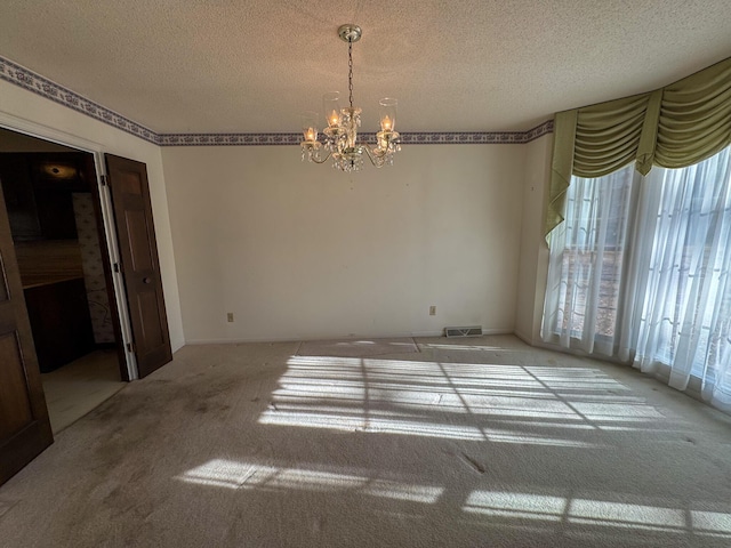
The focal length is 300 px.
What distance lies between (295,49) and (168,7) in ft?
2.13

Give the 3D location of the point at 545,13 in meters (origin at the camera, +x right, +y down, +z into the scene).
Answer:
(0.93, -1.35, 1.54)

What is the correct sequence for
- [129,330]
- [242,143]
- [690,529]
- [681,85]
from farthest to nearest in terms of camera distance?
[242,143] > [129,330] > [681,85] > [690,529]

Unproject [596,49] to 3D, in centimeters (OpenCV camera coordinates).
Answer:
(146, -142, 188)

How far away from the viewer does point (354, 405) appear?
2.44 metres

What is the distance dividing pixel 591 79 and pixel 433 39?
1467 mm

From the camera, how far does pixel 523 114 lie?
300cm

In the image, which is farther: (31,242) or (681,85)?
(31,242)

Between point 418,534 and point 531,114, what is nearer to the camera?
point 418,534

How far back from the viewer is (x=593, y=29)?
5.49ft

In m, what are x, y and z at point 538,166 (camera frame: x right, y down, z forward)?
(1.96, -1.22, 3.35)

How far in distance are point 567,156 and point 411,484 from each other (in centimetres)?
329

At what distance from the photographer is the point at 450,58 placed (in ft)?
6.36

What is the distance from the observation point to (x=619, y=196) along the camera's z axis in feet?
9.30

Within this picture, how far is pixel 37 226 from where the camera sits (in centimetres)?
329

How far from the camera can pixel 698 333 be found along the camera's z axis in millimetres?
2330

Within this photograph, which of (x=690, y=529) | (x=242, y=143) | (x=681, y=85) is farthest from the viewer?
(x=242, y=143)

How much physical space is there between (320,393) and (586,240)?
305 centimetres

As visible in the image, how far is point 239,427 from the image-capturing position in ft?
7.18

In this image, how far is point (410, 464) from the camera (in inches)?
72.4

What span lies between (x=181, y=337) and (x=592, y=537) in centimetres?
410

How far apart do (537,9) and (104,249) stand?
3.60m
